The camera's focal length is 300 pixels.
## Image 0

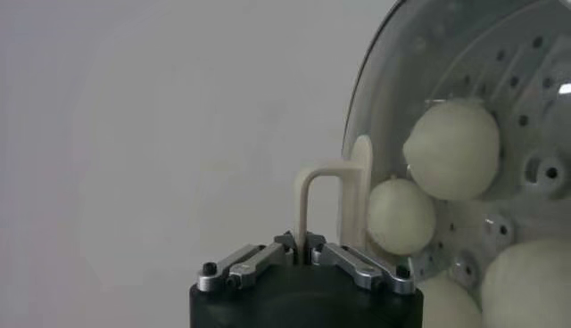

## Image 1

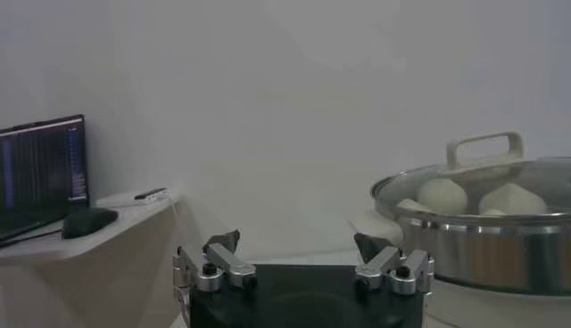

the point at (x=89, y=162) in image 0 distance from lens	49.6 centimeters.
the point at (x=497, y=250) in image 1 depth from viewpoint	26.8 centimeters.
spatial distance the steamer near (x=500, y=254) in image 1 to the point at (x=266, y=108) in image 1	58.7 centimeters.
